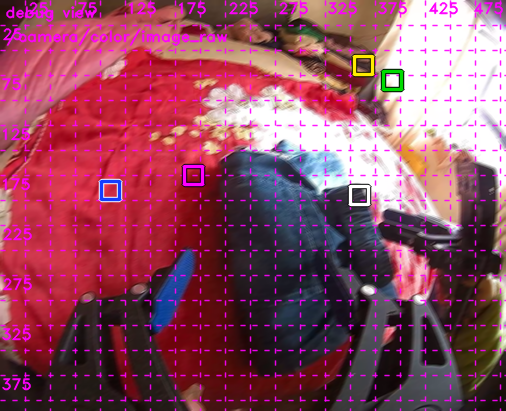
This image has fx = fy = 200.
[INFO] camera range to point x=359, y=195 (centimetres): 15
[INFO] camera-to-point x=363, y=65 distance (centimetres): 139
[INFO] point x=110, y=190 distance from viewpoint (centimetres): 15
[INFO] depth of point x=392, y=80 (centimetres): 130
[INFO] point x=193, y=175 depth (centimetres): 20
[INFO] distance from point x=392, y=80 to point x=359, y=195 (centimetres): 213
